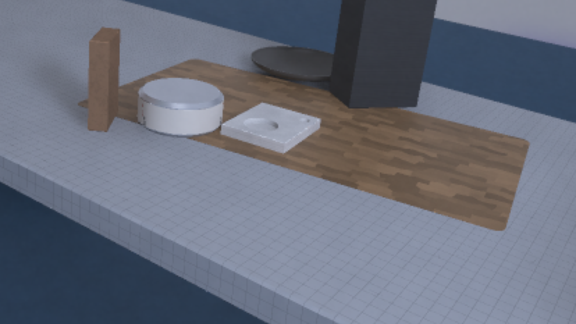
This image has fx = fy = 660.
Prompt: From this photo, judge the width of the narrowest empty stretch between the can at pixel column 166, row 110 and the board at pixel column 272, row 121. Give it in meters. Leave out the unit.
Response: 0.005

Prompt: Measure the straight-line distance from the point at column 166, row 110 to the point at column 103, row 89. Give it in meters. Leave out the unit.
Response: 0.061

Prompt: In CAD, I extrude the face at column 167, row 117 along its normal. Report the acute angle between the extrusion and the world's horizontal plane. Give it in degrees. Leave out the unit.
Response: 0

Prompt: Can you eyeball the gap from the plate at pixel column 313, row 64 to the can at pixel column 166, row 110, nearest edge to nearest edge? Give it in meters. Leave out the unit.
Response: 0.149

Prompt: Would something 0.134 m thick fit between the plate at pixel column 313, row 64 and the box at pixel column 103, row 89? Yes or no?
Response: Yes.

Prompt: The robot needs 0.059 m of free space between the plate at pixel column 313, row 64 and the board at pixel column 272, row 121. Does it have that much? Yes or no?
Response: Yes.

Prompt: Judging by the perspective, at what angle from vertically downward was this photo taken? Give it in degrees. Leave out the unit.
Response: 65

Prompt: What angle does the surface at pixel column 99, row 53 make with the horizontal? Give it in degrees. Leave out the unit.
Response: 90

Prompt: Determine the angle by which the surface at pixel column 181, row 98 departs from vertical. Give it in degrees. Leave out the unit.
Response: 89

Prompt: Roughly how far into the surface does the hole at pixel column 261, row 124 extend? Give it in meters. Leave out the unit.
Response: 0.005

